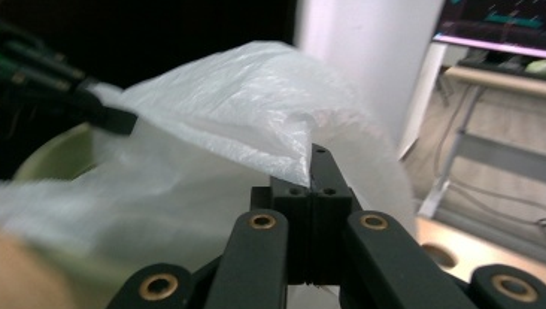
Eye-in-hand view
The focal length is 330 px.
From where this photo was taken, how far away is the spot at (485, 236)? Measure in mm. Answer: 1554 millimeters.
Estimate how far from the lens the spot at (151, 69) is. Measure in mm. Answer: 1318 millimeters.
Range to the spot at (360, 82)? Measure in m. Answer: 1.792 meters.
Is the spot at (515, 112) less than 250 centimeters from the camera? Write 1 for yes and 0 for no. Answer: 0
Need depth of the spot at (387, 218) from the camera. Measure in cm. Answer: 7.3 centimeters.
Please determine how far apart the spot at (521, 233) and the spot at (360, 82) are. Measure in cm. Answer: 109.4 centimeters.
